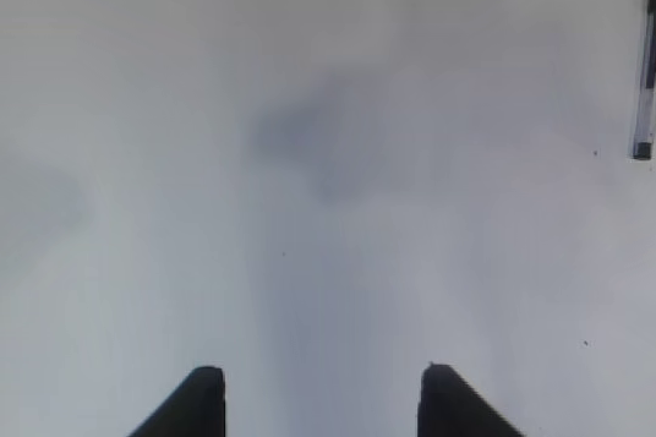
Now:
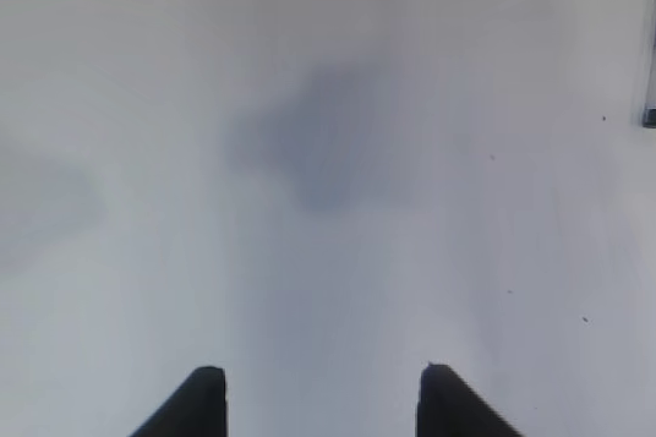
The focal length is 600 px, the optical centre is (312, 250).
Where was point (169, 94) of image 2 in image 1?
[193, 145]
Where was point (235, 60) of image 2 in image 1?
[252, 112]
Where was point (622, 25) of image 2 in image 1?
[610, 65]
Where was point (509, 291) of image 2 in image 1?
[511, 316]
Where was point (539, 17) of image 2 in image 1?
[530, 62]
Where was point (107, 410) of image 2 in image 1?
hidden
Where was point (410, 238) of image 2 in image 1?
[416, 268]
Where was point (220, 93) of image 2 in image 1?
[239, 142]
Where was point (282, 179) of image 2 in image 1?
[296, 217]
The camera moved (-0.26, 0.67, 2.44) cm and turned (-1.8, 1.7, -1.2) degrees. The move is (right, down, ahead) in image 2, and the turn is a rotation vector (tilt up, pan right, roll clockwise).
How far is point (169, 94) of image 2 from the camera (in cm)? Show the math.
Match in image 1: (193, 145)
Lens distortion: small
With the camera's turn undone = (193, 145) rotated by (1.8, -1.7, 1.2) degrees = (176, 122)
Disparity in y = 122 - 94 = 28 px
Pixels from centre = 122 - 250 = -128 px
Depth = (focal length · move down - pixels from centre · move ahead) / disparity = (600 · 0.67 - (-128) · 2.44) / 28 = (402 - (-312.32)) / 28 = 714.32 / 28 = 25.5 cm
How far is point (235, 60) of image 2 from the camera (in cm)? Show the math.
Match in image 1: (252, 112)
Lens distortion: small
With the camera's turn undone = (252, 112) rotated by (1.8, -1.7, 1.2) degrees = (237, 90)
Disparity in y = 90 - 60 = 30 px
Pixels from centre = 90 - 250 = -160 px
Depth = (focal length · move down - pixels from centre · move ahead) / disparity = (600 · 0.67 - (-160) · 2.44) / 30 = (402 - (-390.4)) / 30 = 792.4 / 30 = 26.4 cm
